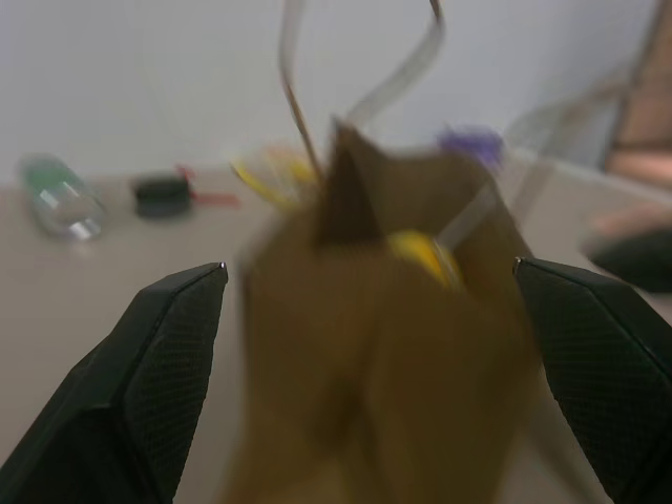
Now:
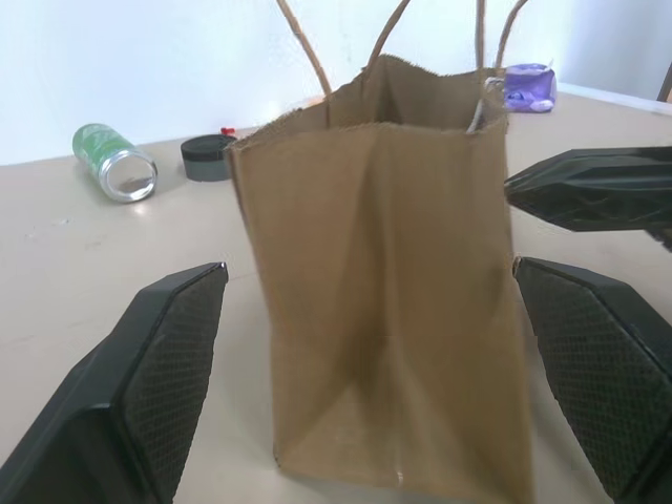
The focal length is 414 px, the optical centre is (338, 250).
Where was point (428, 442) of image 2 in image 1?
out of view
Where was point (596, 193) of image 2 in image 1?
hidden
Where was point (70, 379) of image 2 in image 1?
on the gripper
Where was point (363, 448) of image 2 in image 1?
out of view
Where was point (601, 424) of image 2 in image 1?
on the gripper
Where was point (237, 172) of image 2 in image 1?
moved
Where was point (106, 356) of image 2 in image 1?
on the gripper
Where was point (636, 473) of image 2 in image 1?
on the gripper
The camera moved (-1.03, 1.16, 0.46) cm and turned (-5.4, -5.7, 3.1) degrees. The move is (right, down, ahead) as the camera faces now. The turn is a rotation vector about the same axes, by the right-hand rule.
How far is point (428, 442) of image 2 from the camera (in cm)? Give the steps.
In image 1: out of view, so can't triangulate
Depth by eye ~ 15.8 cm
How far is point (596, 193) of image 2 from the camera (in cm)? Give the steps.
In image 1: hidden, so can't triangulate
Depth by eye ~ 16.0 cm
